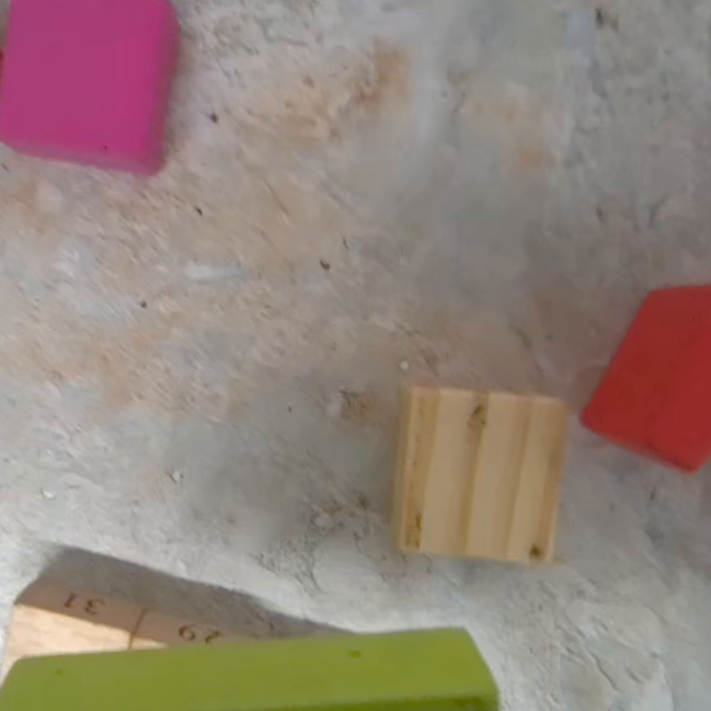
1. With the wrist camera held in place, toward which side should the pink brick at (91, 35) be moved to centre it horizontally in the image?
Right
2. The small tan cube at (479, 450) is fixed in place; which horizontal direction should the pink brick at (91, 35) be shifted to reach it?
Right
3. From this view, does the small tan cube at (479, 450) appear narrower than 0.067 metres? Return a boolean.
True
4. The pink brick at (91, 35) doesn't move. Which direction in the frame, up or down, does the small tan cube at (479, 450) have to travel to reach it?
Up
